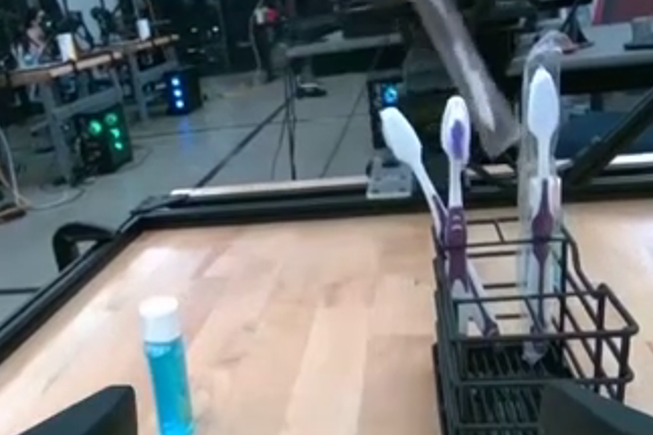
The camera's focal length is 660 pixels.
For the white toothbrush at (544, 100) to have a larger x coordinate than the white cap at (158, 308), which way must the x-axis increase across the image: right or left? Right
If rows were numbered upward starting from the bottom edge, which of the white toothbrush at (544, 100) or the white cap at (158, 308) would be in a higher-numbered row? The white toothbrush
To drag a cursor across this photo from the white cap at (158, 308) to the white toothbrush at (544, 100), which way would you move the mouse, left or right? Right
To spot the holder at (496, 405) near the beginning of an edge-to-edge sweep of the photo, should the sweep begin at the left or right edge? Right
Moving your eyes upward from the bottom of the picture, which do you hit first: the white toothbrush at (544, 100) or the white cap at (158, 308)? The white cap
